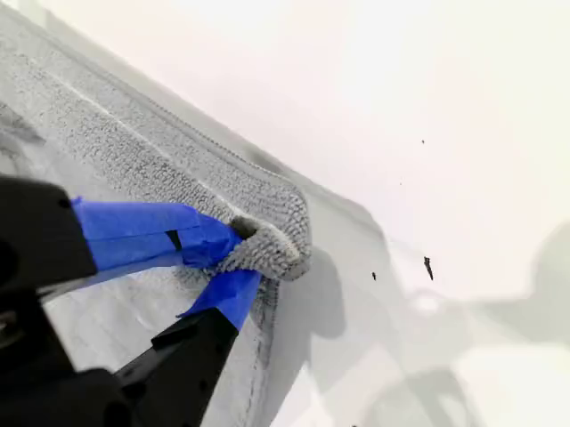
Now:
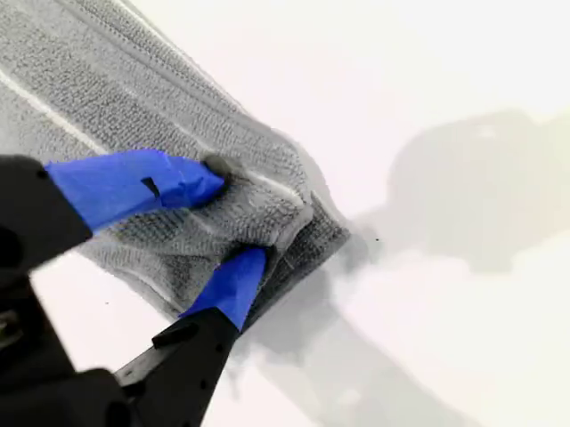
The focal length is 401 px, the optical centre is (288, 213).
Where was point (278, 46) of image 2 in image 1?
hidden
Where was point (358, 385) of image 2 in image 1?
out of view
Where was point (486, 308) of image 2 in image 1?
out of view
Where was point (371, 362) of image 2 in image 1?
out of view
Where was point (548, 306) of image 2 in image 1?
out of view
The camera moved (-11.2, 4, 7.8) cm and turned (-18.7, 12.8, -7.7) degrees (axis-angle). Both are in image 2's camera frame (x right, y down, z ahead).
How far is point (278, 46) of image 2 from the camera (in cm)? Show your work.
Match in image 1: hidden, so can't triangulate
Depth ≈ 14.0 cm
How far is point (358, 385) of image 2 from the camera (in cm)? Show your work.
Match in image 1: out of view, so can't triangulate
Depth ≈ 18.9 cm
